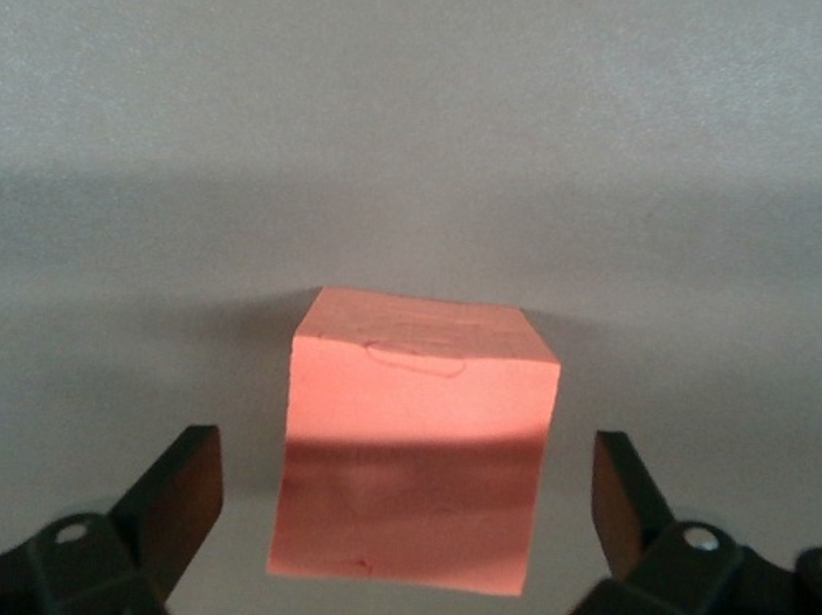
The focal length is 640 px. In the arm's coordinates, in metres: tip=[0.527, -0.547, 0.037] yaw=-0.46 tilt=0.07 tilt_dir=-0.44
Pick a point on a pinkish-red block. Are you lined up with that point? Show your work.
Pinkish-red block: at (422, 399)
Going straight down, the gripper lands at: (408, 467)
Error right in the picture ≈ 0.003 m
Error up in the picture ≈ 0.025 m
Picture right, in the arm's axes = (cos(yaw), sin(yaw)) = (cos(-0.46), sin(-0.46)) = (0.896, -0.444)
Picture up, in the arm's axes = (-sin(yaw), cos(yaw)) = (0.444, 0.896)
Move = error right × picture right + error up × picture up = 0.003 × (0.896, -0.444) + 0.025 × (0.444, 0.896) = (0.014, 0.021) m
New position = tip + move = (0.527, -0.547) + (0.014, 0.021) = (0.541, -0.526) m
Distance to move = √(0.014² + 0.021²) = 0.025 m
Lined up (within 0.02 m)? 0.025 ≥ 0.02, so no
